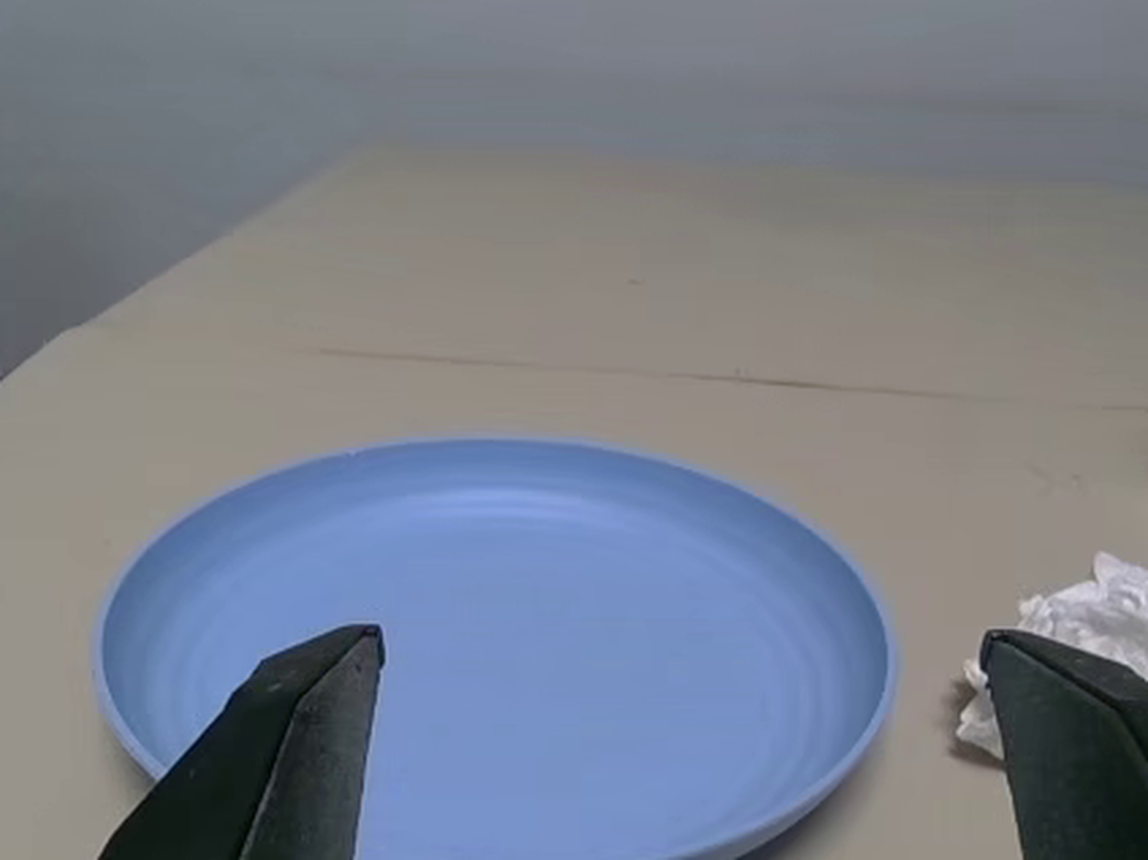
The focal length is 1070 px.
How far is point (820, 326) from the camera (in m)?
0.566
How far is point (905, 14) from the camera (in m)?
1.005
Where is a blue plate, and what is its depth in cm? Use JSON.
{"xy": [500, 663], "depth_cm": 27.5}
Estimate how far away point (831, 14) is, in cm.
101.4
